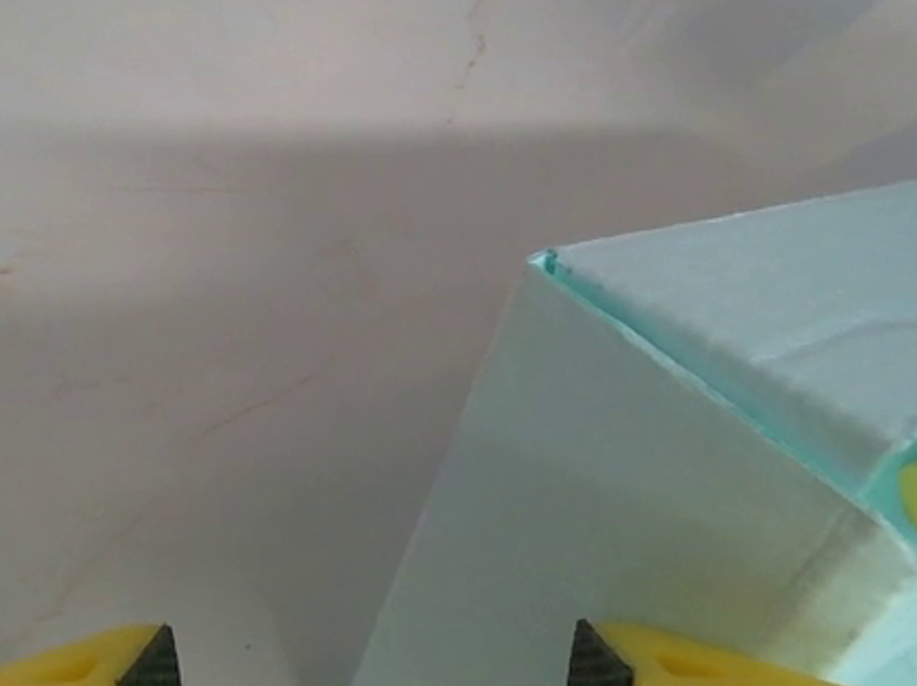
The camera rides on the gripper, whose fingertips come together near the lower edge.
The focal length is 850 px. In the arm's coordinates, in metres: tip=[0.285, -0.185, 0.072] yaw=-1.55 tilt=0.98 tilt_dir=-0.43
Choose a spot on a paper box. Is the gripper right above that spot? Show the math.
Paper box: pixel (704, 395)
Going straight down, the gripper lands at: (191, 680)
Offset right in the image ≈ 0.013 m
Offset up in the image ≈ 0.023 m
Image right, in the arm's axes = (cos(yaw), sin(yaw)) = (cos(-1.55), sin(-1.55)) = (0.021, -1.000)
Image up, in the arm's axes = (-sin(yaw), cos(yaw)) = (1.000, 0.021)
Move = offset right × image right + offset up × image up = 0.013 × (0.021, -1.000) + 0.023 × (1.000, 0.021) = (0.023, -0.013) m
New position = tip + move = (0.285, -0.185) + (0.023, -0.013) = (0.308, -0.198) m
Length of the move = √(0.023² + (-0.013)²) = 0.026 m
Lined up (within 0.02 m)? 0.026 ≥ 0.02, so no
